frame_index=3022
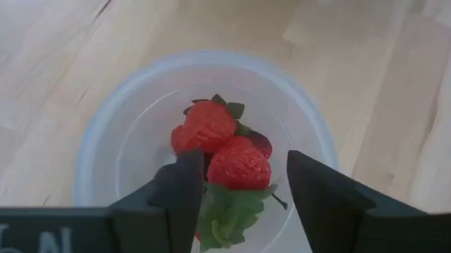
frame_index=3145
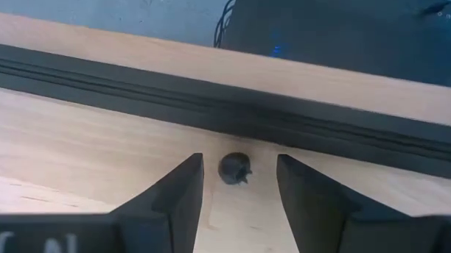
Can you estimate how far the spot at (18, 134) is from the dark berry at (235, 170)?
12.8 cm
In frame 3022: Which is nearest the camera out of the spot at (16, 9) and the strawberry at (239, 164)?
the strawberry at (239, 164)
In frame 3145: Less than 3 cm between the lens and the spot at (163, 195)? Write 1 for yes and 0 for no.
0
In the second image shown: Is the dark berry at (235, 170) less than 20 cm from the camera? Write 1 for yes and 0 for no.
1
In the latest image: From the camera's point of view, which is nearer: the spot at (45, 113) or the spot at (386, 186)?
the spot at (386, 186)
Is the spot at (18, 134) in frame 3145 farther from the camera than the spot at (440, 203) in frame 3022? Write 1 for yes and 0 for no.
0
